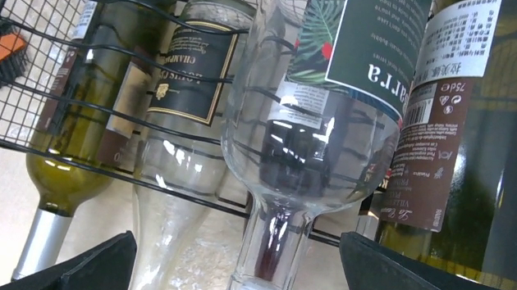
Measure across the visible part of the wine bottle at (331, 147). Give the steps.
Actual span: about 8.3 cm
Opposite edges: (225, 122), (389, 162)
Span in pixels = sqrt((389 - 225)^2 + (162 - 122)^2) = 169 px
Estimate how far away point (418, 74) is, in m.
0.204
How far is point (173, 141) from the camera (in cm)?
27.2
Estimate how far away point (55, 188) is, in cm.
28.7
